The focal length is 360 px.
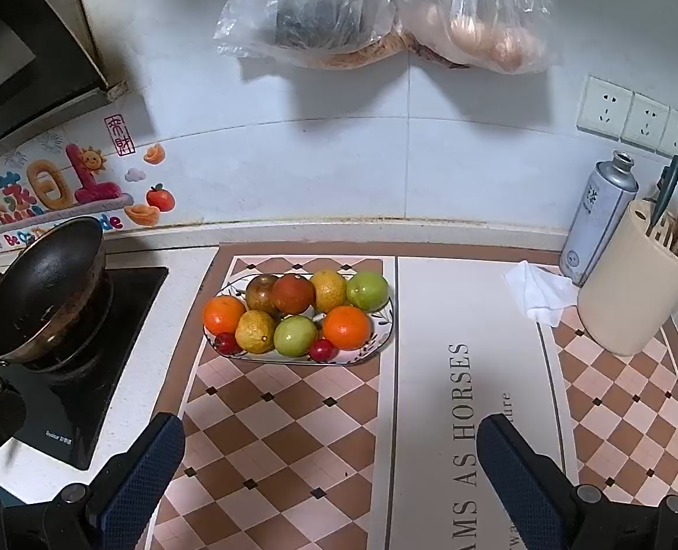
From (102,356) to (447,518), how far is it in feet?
1.86

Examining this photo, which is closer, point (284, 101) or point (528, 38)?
point (528, 38)

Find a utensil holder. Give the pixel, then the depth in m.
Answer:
[630,291], 0.379 m

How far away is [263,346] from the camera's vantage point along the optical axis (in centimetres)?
45.4

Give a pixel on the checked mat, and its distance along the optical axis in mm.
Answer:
(274, 472), 376 mm

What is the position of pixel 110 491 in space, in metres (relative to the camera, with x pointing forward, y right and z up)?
(0.062, -0.055, -0.050)

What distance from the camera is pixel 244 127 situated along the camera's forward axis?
504 mm

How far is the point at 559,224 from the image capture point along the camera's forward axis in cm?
56.6

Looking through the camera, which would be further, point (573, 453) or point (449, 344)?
point (449, 344)

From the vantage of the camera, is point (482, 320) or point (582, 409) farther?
point (482, 320)

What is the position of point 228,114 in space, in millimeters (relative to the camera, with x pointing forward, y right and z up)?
(487, -162, 244)

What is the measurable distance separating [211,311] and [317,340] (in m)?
0.15

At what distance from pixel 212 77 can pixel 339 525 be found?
1.964 feet

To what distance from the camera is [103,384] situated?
467 millimetres

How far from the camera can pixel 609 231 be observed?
440 millimetres

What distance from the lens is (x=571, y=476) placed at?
1.086 feet

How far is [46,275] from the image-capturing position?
545 mm

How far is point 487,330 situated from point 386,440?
0.22 metres

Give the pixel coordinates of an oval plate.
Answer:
(386, 335)

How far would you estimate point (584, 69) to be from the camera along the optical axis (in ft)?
1.18
